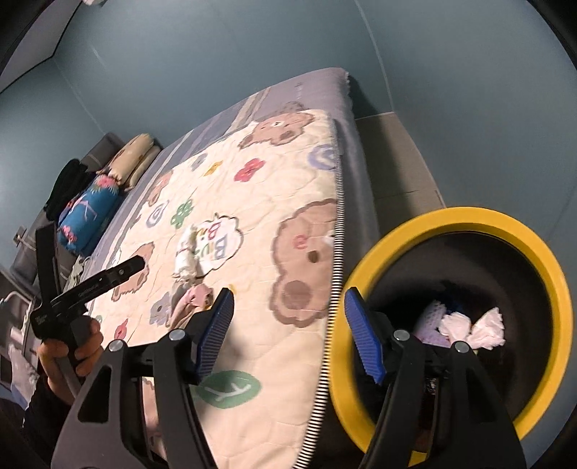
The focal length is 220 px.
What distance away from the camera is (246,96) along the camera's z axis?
1434mm

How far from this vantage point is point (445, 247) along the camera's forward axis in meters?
0.212

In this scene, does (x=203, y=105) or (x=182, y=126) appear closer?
(x=203, y=105)

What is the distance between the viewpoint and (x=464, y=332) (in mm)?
236

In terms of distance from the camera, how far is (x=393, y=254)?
210mm

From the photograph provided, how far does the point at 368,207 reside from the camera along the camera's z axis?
41.1cm

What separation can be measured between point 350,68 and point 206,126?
1.105 m

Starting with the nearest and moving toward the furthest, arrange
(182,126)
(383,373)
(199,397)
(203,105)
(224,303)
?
(383,373) → (224,303) → (199,397) → (203,105) → (182,126)

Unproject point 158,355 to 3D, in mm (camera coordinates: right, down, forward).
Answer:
(-48, 45, 62)

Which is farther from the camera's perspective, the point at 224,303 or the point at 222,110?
the point at 222,110

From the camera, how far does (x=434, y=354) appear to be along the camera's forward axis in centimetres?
6.5

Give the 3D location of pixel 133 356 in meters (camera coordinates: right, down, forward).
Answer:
(-0.064, 0.050, 0.063)

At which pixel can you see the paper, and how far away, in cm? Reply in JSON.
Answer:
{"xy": [186, 258], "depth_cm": 37.3}

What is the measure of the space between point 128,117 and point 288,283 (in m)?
2.389

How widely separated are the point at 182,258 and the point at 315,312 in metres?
0.267

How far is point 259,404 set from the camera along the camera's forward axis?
0.183 metres

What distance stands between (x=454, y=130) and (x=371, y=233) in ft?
1.595

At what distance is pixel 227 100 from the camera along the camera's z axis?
1.469 metres
